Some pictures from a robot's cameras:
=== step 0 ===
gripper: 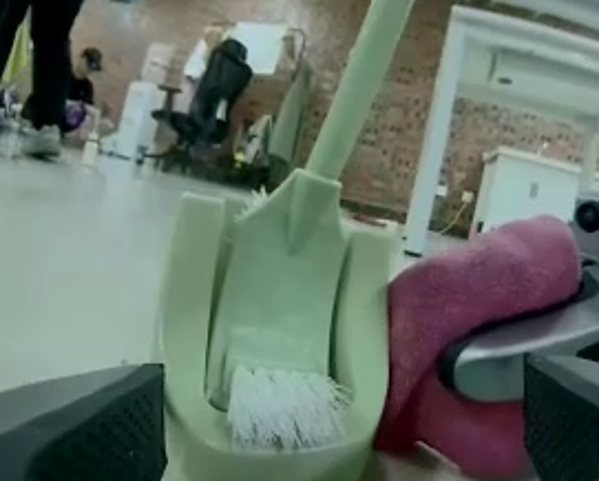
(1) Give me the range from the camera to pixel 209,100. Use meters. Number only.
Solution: 2.41
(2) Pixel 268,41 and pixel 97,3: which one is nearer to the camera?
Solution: pixel 268,41
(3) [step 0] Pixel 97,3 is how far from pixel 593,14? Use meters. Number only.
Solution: 6.38
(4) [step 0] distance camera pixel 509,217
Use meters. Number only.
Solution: 2.31
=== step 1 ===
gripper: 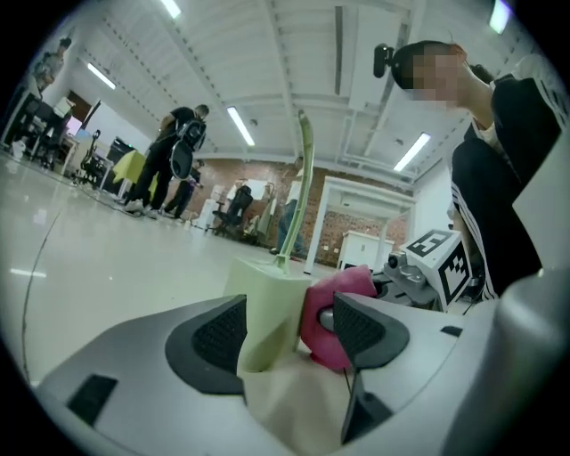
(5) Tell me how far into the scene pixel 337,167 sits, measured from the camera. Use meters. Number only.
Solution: 3.34
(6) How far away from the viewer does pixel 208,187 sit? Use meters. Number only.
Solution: 3.94
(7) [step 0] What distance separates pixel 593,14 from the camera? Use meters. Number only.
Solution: 2.10
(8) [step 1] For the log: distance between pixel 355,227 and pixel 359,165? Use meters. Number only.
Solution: 1.69
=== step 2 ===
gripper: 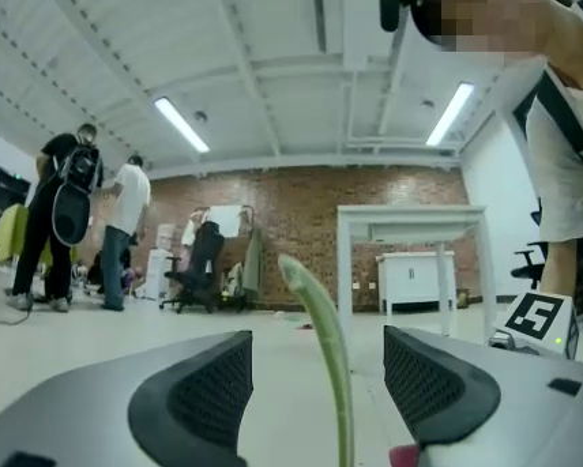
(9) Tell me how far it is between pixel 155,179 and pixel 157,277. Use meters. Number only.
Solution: 2.33
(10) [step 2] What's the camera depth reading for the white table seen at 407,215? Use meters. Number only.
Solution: 0.89
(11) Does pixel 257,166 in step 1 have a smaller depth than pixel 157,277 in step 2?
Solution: no
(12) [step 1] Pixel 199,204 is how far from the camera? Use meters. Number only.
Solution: 3.85
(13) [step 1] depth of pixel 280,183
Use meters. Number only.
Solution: 3.54
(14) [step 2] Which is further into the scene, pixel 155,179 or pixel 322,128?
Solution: pixel 155,179
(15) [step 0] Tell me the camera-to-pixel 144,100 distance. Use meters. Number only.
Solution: 3.31
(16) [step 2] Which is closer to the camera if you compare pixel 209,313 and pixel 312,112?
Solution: pixel 209,313
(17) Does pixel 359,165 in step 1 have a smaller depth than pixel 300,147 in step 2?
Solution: yes
